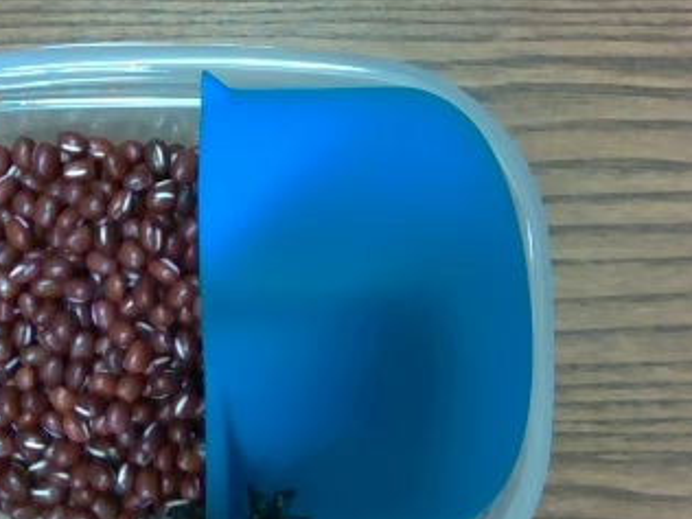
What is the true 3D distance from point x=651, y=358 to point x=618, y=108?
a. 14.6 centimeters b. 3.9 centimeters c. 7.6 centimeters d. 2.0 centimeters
c

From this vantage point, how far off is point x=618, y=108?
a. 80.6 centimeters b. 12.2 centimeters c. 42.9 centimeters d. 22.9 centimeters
d

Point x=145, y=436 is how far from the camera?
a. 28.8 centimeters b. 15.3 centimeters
b

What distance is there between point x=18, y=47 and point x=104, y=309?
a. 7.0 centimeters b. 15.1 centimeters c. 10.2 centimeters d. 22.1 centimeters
c

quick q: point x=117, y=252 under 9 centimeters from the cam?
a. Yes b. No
b

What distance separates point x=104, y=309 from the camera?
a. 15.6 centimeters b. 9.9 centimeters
a

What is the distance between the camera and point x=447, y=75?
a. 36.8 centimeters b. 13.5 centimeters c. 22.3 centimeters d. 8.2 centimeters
c

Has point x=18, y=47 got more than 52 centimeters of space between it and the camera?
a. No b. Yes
a

